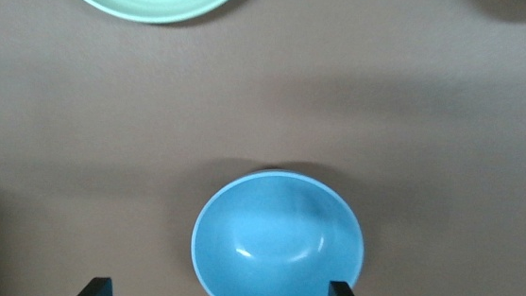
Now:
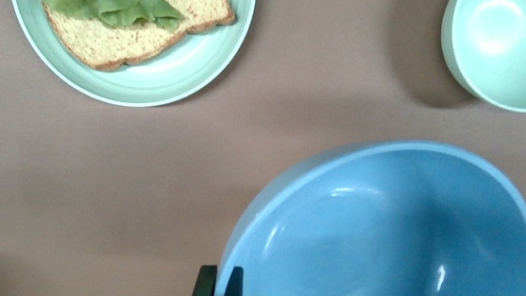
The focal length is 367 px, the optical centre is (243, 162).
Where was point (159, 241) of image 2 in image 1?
[182, 182]
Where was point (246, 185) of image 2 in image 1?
[280, 119]
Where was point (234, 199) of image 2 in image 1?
[266, 134]
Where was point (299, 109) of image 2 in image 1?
[343, 27]
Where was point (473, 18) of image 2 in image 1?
out of view
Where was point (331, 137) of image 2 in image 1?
[380, 61]
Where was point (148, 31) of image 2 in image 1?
out of view
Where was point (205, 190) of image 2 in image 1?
[233, 124]
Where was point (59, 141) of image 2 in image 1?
[72, 69]
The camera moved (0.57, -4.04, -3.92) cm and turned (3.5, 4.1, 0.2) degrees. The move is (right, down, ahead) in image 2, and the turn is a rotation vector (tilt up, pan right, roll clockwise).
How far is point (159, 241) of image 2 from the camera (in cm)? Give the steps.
In image 1: (182, 182)
Lens distortion: small
Without the rotation = (182, 182) rotated by (-3.5, -4.1, -0.2) degrees = (154, 205)
Shift in y = 205 - 241 = -36 px
Pixels from centre = 205 - 162 = 43 px
Depth = (focal length × move down - pixels from centre × move ahead) / shift = (367 × (-4.04) - 43 × (-3.92)) / (-36) = (-1482.68 - (-168.56)) / (-36) = -1314.12 / (-36) = 36.5 cm
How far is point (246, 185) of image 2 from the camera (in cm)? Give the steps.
In image 1: (280, 119)
Lens distortion: small
Without the rotation = (280, 119) rotated by (-3.5, -4.1, -0.2) degrees = (253, 142)
Shift in y = 142 - 185 = -43 px
Pixels from centre = 142 - 162 = -20 px
Depth = (focal length × move down - pixels from centre × move ahead) / shift = (367 × (-4.04) - (-20) × (-3.92)) / (-43) = (-1482.68 - 78.4) / (-43) = -1561.08 / (-43) = 36.3 cm
